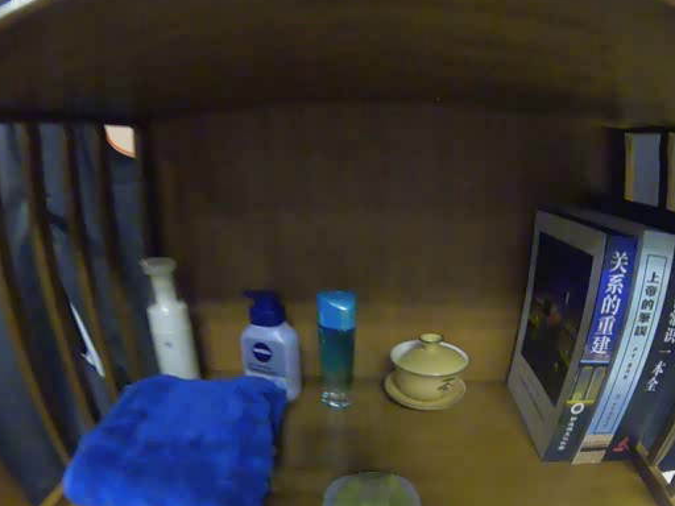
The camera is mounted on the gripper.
nearer the camera? the point at 597,112 or the point at 108,467
a) the point at 108,467
b) the point at 597,112
-> a
Say the depth of the point at 263,237.
a) 28.0cm
b) 152.2cm
c) 86.6cm
d) 49.2cm
-> d
Could you estimate how far the point at 219,496 is from the camera?
a) 45.4cm
b) 13.0cm
c) 7.0cm
d) 24.3cm
-> d
Check if the point at 154,142 is closer to camera than the point at 282,481.
a) Yes
b) No
-> b
